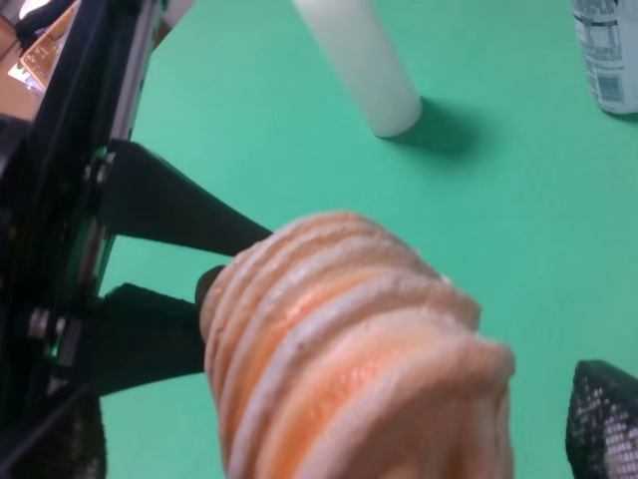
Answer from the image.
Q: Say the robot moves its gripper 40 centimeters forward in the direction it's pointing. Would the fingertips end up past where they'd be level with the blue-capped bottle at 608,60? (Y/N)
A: Y
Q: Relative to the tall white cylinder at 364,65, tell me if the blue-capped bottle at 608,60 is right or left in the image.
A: right
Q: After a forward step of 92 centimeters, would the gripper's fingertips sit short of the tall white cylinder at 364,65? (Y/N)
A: N
